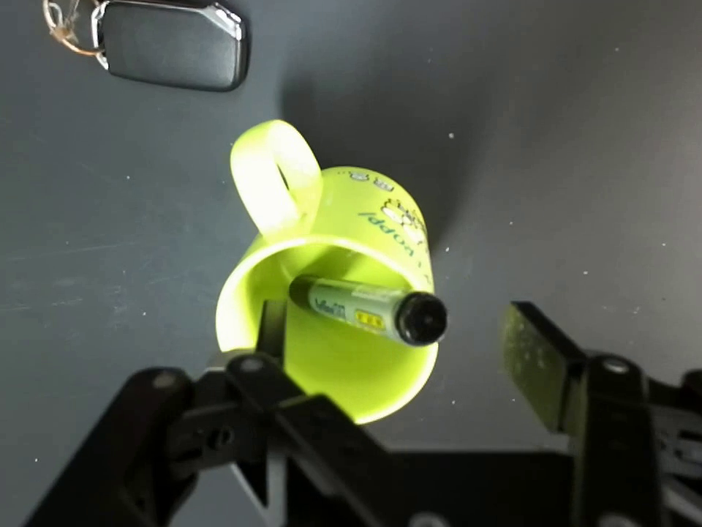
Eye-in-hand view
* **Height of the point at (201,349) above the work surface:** 0 millimetres
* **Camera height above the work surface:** 268 millimetres
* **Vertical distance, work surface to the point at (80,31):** 16 millimetres
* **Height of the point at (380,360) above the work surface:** 74 millimetres
